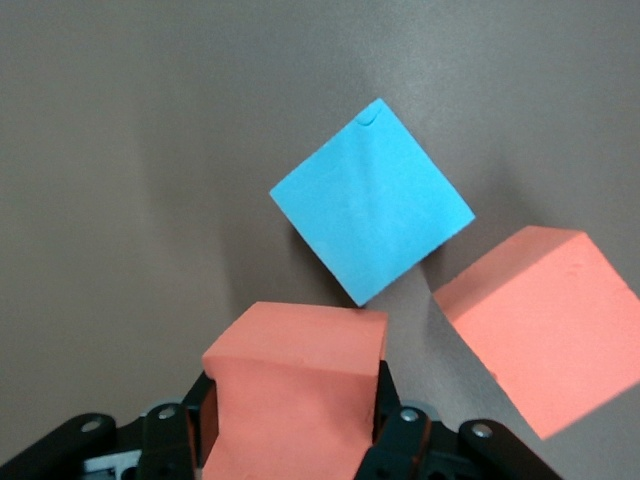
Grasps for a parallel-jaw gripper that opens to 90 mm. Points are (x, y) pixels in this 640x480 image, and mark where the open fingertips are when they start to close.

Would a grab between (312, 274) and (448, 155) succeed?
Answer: Yes

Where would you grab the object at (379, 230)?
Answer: [[304, 259], [439, 150]]

